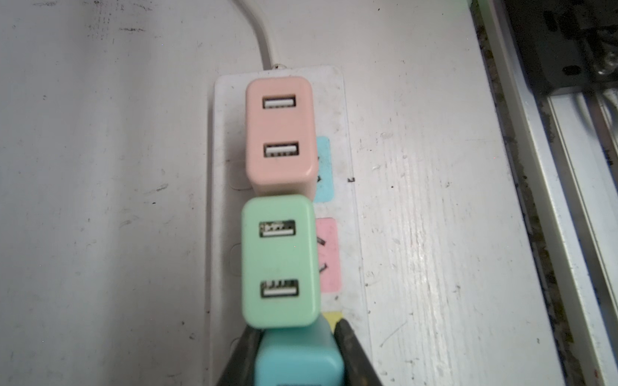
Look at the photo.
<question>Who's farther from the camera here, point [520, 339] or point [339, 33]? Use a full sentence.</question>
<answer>Ranking point [520, 339] and point [339, 33] by depth, the farther comes out as point [339, 33].</answer>
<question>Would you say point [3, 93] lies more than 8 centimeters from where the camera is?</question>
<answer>yes</answer>
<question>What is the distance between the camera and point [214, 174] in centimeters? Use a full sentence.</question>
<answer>From where the picture was taken, point [214, 174] is about 13.6 centimeters away.</answer>
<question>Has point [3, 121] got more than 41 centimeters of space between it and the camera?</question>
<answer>no</answer>
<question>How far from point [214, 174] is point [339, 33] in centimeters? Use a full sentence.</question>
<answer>The estimated distance from point [214, 174] to point [339, 33] is 13.5 centimeters.</answer>
